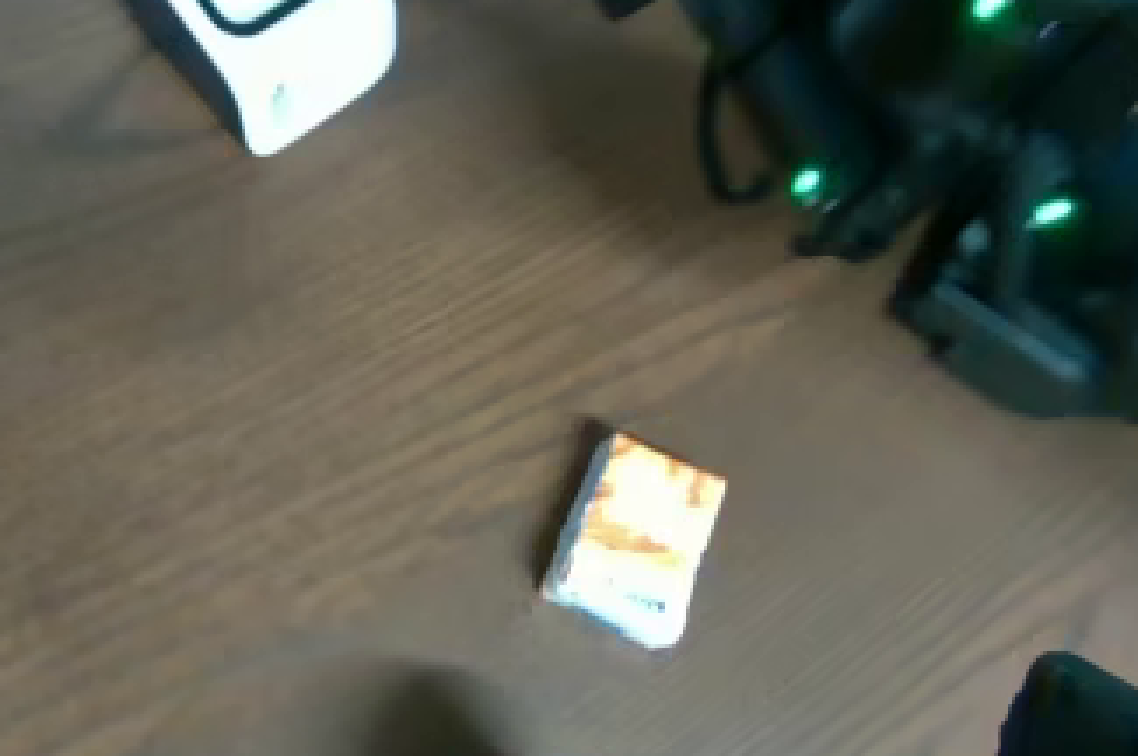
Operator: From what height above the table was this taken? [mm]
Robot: About 472 mm.
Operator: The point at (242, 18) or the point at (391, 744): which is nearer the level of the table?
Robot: The point at (391, 744).
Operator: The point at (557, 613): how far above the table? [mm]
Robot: About 0 mm.
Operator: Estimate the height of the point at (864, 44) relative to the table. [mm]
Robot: About 256 mm.
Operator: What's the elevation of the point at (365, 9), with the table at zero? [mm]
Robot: About 57 mm.
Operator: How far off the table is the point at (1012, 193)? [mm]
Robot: About 241 mm.
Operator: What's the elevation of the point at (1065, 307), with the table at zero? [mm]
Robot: About 224 mm.
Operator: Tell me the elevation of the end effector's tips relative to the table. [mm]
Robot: About 372 mm.
